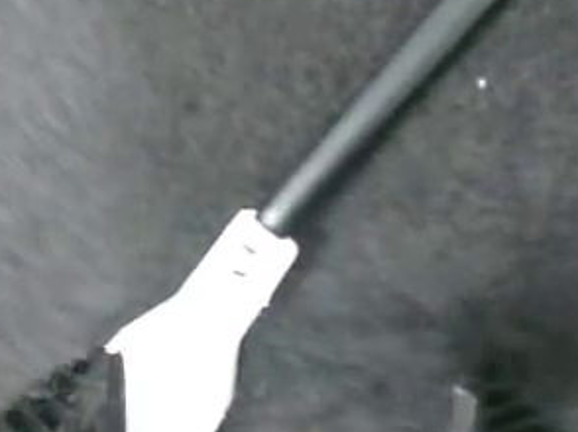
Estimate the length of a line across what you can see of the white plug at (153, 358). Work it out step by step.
Real size ~ 2.0 cm
Edge pixels: (110, 341), (232, 390)
Size in pixels = sqrt((232 - 110)**2 + (390 - 341)**2) = 131 px
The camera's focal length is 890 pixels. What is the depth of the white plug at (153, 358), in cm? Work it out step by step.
Distance = focal length * real size / size in pixels = 890 * 2.0 / 131 = 13.6 cm
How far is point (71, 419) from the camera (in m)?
0.110
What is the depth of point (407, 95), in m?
0.112
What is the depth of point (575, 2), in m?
0.102
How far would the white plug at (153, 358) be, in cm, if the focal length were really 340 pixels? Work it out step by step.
Distance = focal length * real size / size in pixels = 340 * 2.0 / 131 = 5.2 cm
